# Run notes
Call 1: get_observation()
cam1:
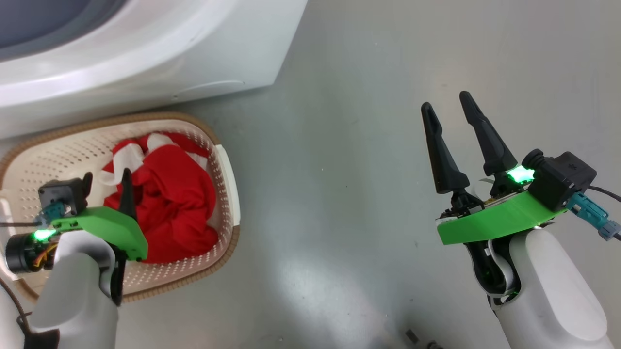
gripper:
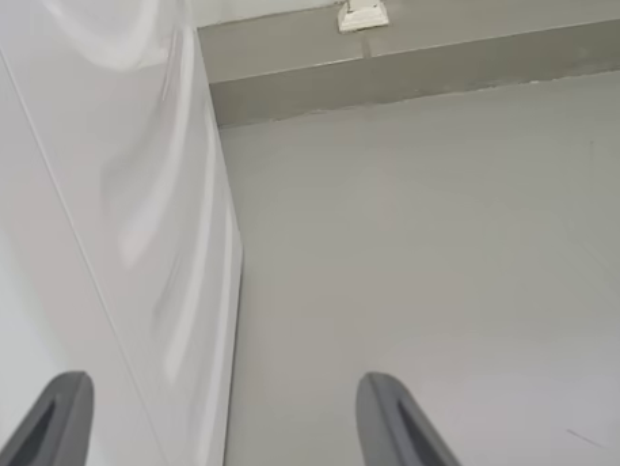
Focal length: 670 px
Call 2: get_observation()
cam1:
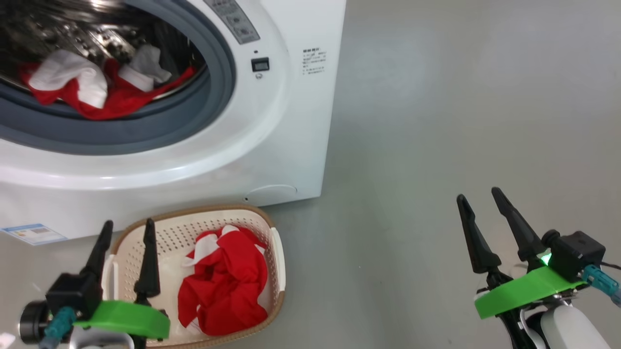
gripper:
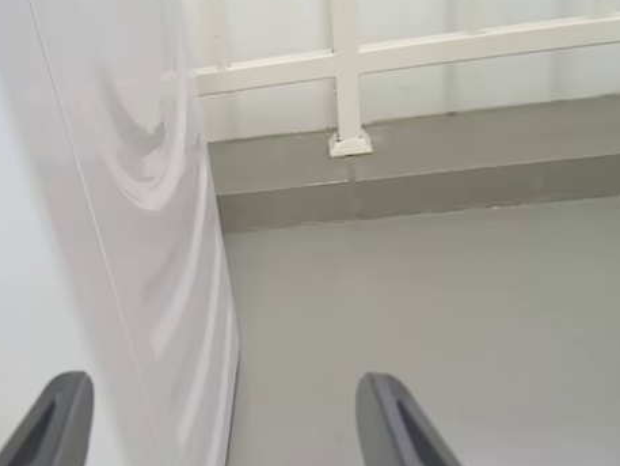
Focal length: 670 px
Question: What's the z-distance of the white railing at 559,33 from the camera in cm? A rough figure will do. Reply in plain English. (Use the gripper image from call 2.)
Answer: In camera coordinates, the white railing at 559,33 has a depth of 122 cm.

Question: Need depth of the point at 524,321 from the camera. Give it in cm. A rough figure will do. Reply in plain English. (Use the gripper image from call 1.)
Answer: In camera coordinates, the point at 524,321 has a depth of 66 cm.

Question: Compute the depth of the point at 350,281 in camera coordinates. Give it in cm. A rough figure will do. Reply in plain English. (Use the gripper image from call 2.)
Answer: From where the picture was taken, the point at 350,281 is about 103 cm away.

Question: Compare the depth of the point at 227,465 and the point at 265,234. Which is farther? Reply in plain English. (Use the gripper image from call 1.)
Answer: Of the point at 227,465 and the point at 265,234, the one farther from the camera is the point at 265,234.

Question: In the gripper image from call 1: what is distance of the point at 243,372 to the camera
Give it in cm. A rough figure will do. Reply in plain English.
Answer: The distance between the lens and the point at 243,372 is 64 cm.

